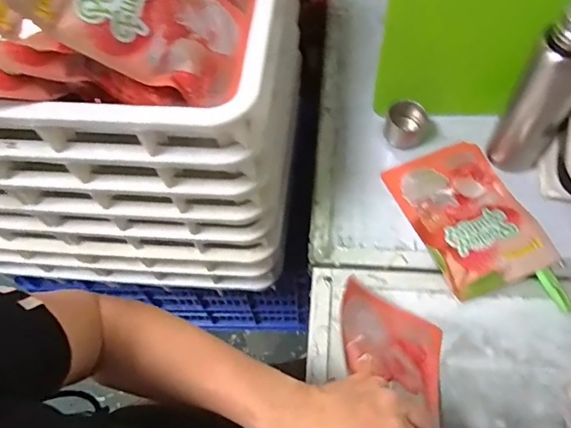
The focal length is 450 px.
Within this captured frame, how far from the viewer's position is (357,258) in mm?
619

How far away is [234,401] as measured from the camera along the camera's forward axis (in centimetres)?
36.9

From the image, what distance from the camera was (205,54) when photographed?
0.470 meters

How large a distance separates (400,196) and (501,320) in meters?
0.217

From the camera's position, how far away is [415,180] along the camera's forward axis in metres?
0.671

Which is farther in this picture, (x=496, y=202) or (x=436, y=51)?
(x=436, y=51)

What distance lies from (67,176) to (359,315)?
38.3 cm

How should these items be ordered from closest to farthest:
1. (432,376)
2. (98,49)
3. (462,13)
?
(98,49) < (432,376) < (462,13)

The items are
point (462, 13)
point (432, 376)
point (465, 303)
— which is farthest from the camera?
point (462, 13)

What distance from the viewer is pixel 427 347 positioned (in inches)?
21.24

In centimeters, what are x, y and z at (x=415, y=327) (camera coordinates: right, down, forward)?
(16.1, 14.1, 54.8)

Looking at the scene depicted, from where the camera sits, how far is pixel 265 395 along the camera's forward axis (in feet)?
1.214

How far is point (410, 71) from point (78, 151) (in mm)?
593

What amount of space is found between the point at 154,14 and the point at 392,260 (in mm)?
413

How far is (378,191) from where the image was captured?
66.8 cm

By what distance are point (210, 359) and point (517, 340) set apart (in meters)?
0.393

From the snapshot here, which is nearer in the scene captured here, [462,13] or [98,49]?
[98,49]

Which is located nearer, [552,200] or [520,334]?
[520,334]

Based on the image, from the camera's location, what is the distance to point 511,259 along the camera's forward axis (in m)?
0.584

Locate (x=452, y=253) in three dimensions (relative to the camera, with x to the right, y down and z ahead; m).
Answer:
(0.228, 0.054, 0.600)

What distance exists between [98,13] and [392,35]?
52.7cm

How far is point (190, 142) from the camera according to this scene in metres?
0.488

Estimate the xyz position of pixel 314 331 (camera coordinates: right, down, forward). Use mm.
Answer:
(37, 149, 566)
